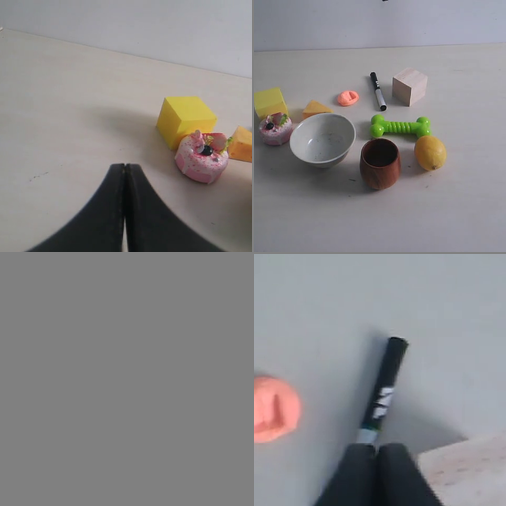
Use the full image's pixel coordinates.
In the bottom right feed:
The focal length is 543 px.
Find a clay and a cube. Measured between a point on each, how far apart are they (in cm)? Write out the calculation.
Clay: at (263, 410), depth ≈ 40.0 cm
Cube: at (475, 477), depth ≈ 34.7 cm
Difference across the image ≈ 15.0 cm
Depth difference = 40.0 − 34.7 = 5.3 cm
Total distance = √(difference across the image² + depth difference²) = √(15.0² + 5.3²) = 15.9 cm
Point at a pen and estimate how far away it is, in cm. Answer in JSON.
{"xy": [387, 382], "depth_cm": 41.0}
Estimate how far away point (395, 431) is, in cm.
41.3
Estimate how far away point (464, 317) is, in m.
0.451
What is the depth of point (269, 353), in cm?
43.1
